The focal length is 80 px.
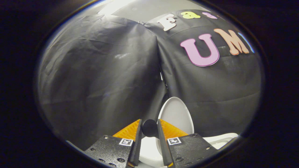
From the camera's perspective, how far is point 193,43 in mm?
384

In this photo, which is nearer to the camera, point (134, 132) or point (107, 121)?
point (134, 132)

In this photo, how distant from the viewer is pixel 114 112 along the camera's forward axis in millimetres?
300

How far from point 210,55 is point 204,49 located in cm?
6.1

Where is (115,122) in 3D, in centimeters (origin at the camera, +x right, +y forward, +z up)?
(-16.9, 28.5, -20.0)

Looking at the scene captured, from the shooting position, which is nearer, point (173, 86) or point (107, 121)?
point (107, 121)

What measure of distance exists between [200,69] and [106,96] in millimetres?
556

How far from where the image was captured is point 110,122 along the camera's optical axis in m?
0.271

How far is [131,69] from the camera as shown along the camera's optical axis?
41.2 cm

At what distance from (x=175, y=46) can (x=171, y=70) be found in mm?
225

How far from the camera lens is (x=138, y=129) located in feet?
0.335

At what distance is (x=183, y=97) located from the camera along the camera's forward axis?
0.468m

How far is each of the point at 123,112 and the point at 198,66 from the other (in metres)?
0.527

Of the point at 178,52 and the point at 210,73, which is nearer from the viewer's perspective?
the point at 210,73

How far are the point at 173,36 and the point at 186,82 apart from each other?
0.441 m

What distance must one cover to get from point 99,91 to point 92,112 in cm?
12.6

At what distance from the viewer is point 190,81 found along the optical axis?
43.3cm

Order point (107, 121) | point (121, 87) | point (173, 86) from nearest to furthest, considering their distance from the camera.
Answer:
point (107, 121) < point (121, 87) < point (173, 86)

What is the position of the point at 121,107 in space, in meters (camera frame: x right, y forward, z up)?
(-0.143, 0.328, -0.118)

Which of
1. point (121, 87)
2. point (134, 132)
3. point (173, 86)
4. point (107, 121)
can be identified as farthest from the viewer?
point (173, 86)

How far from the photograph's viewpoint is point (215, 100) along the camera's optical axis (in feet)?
1.066

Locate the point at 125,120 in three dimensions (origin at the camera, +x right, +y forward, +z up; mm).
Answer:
(-127, 313, -197)

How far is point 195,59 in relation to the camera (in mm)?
398
